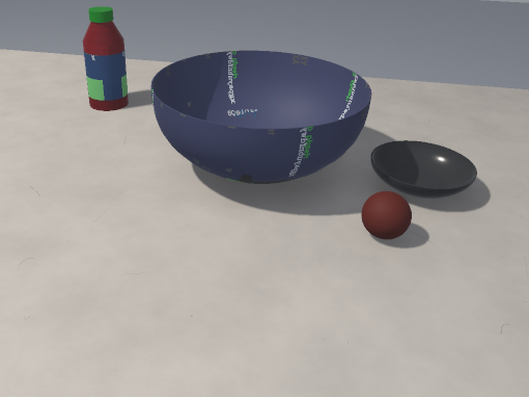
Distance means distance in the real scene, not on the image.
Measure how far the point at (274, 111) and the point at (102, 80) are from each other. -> 22.8 cm.
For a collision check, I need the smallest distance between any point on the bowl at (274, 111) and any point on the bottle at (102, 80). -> 11.8 cm.
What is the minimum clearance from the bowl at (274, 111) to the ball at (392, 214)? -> 5.0 cm.
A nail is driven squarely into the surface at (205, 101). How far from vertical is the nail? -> 54°.
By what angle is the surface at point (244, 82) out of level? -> 69°.
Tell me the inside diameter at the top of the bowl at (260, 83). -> 22.0 cm.
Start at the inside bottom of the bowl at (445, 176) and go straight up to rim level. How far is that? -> 2.4 cm.
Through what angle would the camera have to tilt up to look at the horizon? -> 32°.
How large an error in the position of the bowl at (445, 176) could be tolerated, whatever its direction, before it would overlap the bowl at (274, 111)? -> 2.6 cm.
